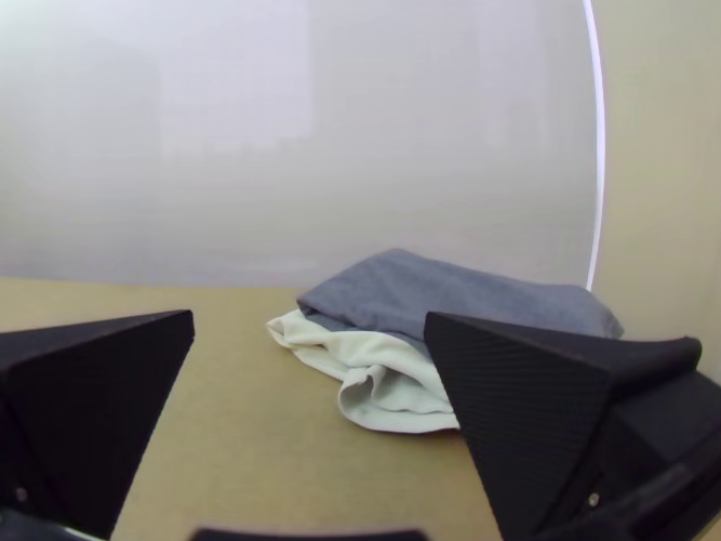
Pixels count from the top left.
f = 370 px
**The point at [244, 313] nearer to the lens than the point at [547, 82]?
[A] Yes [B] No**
A

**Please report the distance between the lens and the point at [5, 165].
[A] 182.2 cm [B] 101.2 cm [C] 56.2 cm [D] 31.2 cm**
C

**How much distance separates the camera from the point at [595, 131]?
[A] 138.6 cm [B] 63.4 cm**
B

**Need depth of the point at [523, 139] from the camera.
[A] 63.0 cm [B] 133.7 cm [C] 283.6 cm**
A

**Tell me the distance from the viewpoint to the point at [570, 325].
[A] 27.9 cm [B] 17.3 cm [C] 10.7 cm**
A

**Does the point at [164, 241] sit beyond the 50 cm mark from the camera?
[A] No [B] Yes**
B

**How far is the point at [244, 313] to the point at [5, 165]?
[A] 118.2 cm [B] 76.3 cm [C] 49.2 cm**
B

